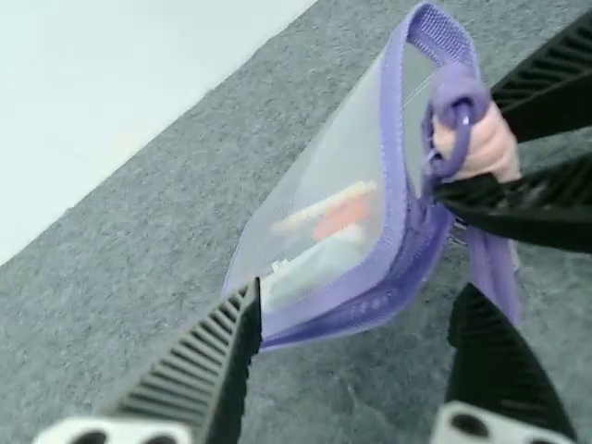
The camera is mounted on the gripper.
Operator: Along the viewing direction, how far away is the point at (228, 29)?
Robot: Approx. 0.502 meters
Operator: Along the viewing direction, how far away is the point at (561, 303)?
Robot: Approx. 0.239 meters
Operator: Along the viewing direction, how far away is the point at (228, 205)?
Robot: Approx. 0.381 meters
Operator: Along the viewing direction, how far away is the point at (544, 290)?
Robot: Approx. 0.246 meters
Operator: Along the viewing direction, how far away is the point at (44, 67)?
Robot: Approx. 0.400 meters
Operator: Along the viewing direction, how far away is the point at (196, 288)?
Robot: Approx. 0.336 meters
